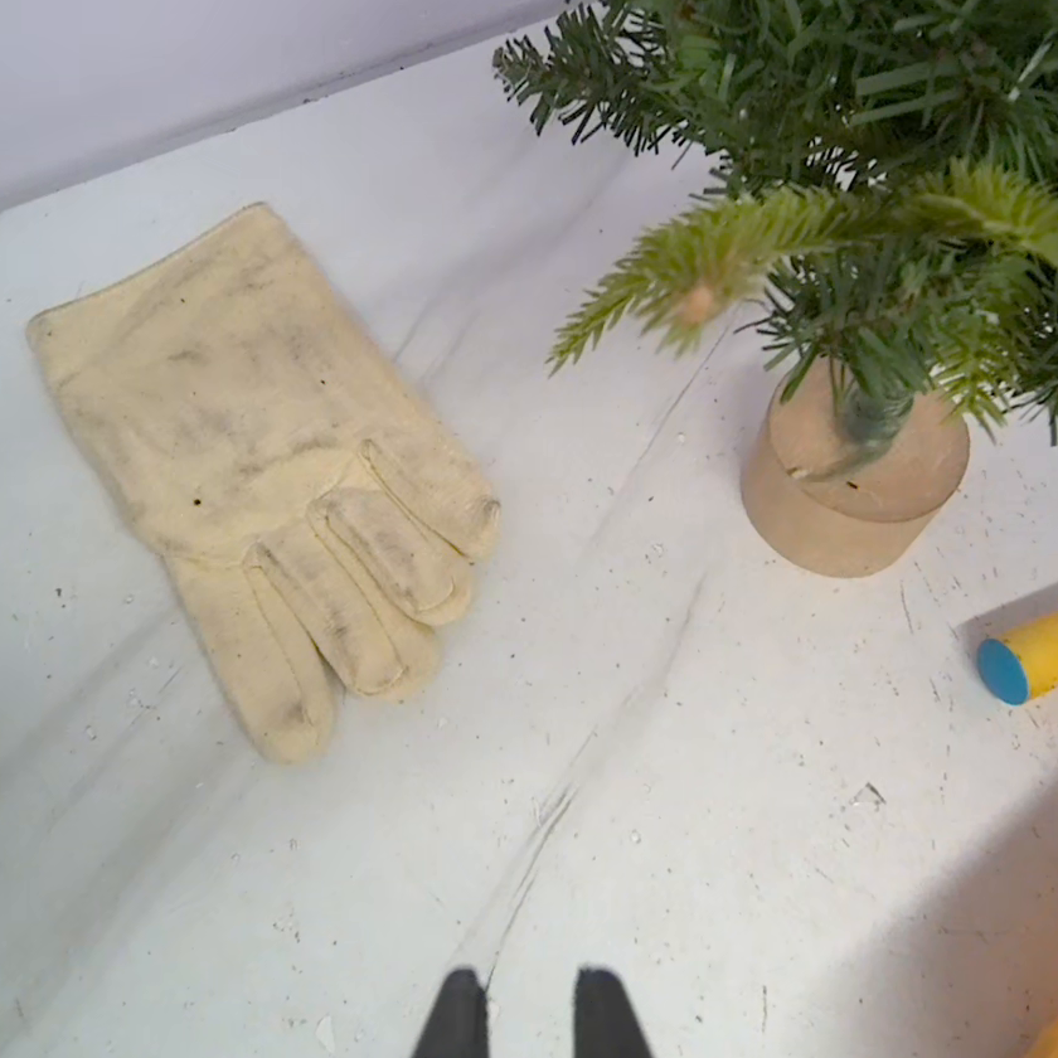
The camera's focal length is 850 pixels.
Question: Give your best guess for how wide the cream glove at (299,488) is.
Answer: 12.8 cm

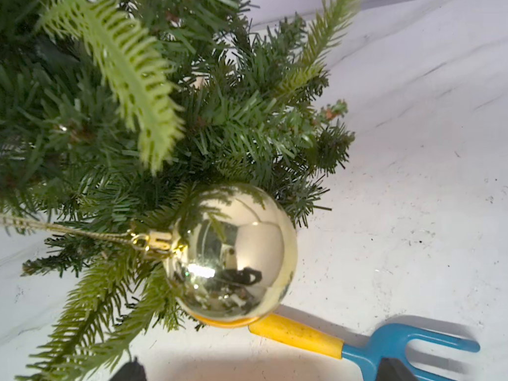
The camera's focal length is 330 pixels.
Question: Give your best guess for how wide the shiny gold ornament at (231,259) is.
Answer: 5.4 cm

